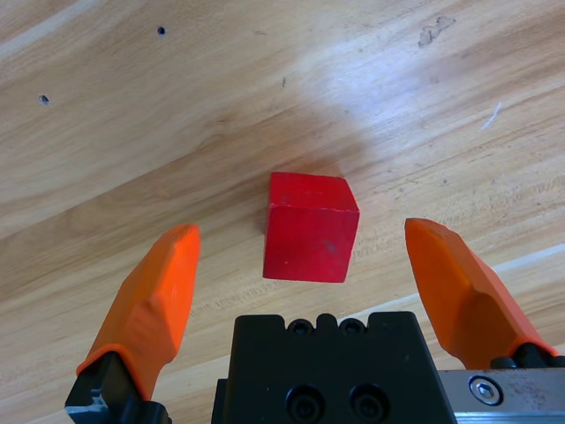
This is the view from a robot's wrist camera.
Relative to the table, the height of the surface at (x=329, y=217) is 1.7 in.
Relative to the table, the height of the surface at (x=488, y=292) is 4.1 in.
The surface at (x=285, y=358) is 4.9 in above the table.
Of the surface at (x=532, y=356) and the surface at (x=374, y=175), the surface at (x=532, y=356) is higher.
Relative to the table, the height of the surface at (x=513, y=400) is 5.2 in.
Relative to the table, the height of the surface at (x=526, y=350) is 4.7 in.
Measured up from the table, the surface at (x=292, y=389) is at 5.2 in.
